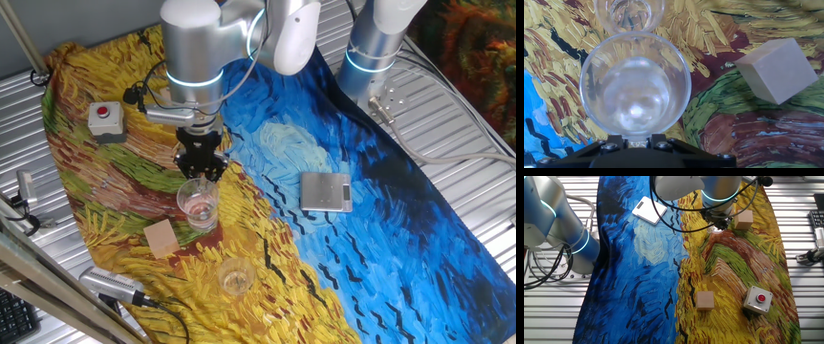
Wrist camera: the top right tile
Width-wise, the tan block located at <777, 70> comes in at 0.079 m.
